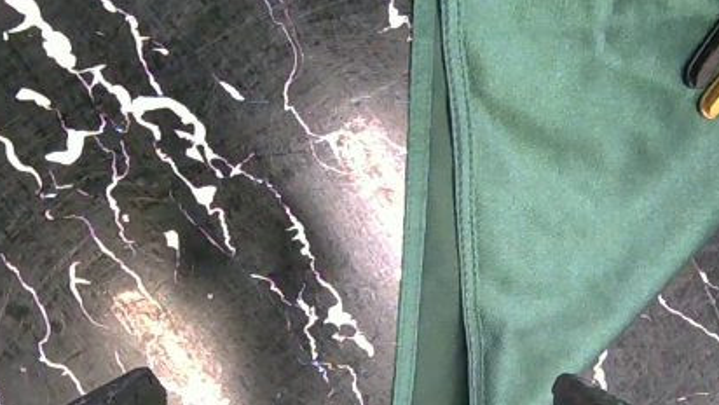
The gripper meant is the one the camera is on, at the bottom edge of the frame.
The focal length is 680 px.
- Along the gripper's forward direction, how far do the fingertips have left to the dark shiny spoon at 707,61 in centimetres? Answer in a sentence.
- The forward distance from the fingertips along the gripper's axis to the dark shiny spoon at 707,61 is 17 cm.
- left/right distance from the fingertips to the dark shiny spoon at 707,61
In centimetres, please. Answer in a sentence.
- The side offset from the fingertips to the dark shiny spoon at 707,61 works out to 14 cm to the right.
